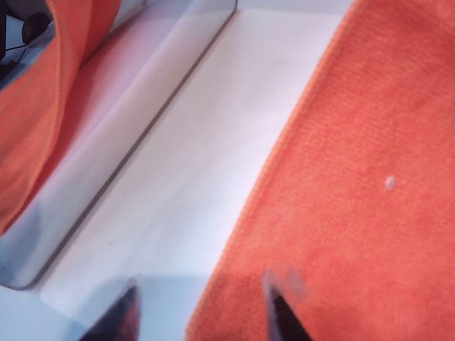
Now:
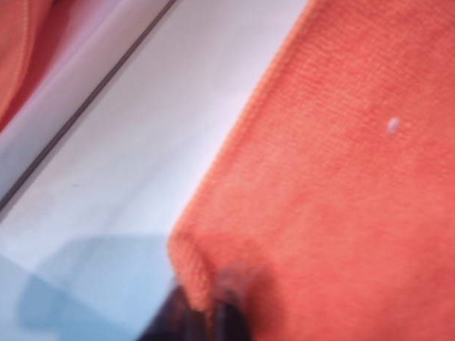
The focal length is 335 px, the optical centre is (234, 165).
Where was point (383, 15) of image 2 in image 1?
[371, 93]
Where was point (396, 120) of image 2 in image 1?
[392, 178]
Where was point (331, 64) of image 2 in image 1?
[331, 135]
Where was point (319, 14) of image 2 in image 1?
[316, 95]
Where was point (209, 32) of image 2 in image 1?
[223, 103]
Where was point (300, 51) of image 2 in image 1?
[303, 126]
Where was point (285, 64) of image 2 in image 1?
[291, 138]
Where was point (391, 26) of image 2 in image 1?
[379, 101]
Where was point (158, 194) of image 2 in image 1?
[187, 253]
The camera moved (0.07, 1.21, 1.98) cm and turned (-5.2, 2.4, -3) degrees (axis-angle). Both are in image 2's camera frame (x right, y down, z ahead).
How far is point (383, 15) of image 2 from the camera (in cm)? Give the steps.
Same point in image 1: (371, 93)
Lens distortion: small
With the camera's turn undone = (371, 93) rotated by (5.2, -2.4, 3) degrees = (362, 69)
Shift in y = 69 - 15 = 54 px
Pixels from centre = 69 - 165 = -96 px
Depth = (focal length × move down - pixels from centre × move ahead) / shift = (335 × 1.21 - (-96) × 1.98) / 54 = (405.35 - (-190.08)) / 54 = 595.43 / 54 = 11.0 cm
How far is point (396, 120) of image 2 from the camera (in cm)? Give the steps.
Same point in image 1: (392, 178)
Lens distortion: small
With the camera's turn undone = (392, 178) rotated by (5.2, -2.4, 3) degrees = (375, 155)
Shift in y = 155 - 120 = 35 px
Pixels from centre = 155 - 165 = -10 px
Depth = (focal length × move down - pixels from centre × move ahead) / shift = (335 × 1.21 - (-10) × 1.98) / 35 = (405.35 - (-19.8)) / 35 = 425.15 / 35 = 12.1 cm
